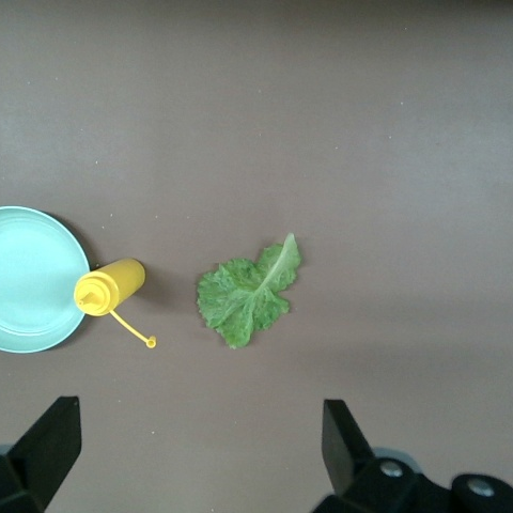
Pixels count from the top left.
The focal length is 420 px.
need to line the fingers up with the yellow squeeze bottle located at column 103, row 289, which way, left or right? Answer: left
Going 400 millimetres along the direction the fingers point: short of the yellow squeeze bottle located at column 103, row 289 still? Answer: no
